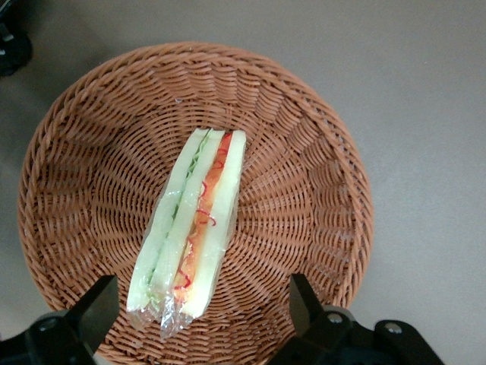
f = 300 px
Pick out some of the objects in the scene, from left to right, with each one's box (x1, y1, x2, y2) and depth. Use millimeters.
brown wicker basket: [18, 43, 373, 364]; 275 mm
wrapped sandwich: [127, 129, 246, 338]; 187 mm

